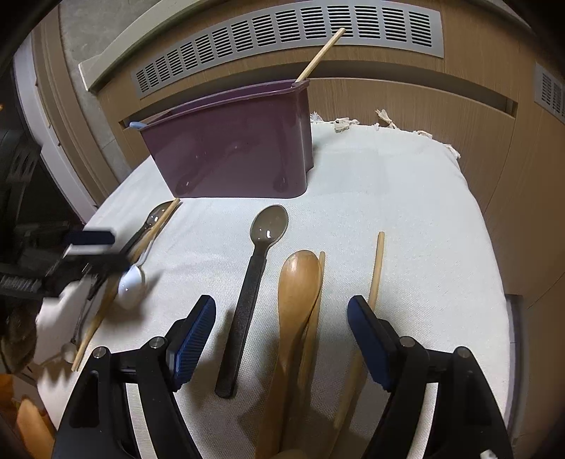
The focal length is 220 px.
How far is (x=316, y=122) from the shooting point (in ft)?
1.02

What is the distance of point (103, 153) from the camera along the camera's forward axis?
44.2 centimetres

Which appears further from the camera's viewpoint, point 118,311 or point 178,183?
point 178,183

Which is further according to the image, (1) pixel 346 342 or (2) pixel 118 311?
(2) pixel 118 311

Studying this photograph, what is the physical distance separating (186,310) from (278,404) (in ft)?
0.32

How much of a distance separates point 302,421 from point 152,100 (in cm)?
57.7

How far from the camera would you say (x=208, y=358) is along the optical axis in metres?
0.12

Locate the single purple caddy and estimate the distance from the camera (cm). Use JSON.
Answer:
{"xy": [230, 155], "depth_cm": 19.0}

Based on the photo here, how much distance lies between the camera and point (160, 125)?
176 mm

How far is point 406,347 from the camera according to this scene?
0.217 feet

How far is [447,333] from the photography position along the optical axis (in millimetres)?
102

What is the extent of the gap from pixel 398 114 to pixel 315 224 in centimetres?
24.0

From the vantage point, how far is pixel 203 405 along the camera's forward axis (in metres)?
0.10

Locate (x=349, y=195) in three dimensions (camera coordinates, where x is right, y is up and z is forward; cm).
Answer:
(6.7, 4.3, 20.2)

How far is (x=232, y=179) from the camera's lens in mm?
213

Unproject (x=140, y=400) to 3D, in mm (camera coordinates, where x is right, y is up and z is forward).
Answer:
(-105, -119, 101)

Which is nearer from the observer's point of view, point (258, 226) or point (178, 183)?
point (258, 226)

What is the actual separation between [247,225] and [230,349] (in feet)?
0.37
